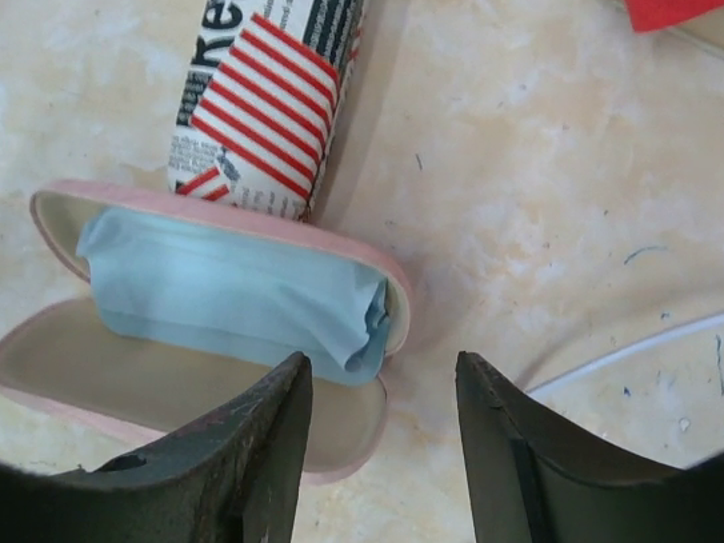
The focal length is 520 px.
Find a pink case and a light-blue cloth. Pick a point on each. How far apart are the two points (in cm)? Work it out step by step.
Pink case: pixel (60, 363), depth ≈ 20.9 cm
Light-blue cloth: pixel (179, 283), depth ≈ 22.0 cm
Gap in the image plane ≈ 5.5 cm
Depth gap = 22.0 - 20.9 = 1.1 cm
Distance = √(gap in the image plane² + depth gap²) = √(5.5² + 1.1²) = 5.6 cm
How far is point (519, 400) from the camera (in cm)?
10.4
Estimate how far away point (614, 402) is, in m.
0.214
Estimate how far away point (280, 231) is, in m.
0.183
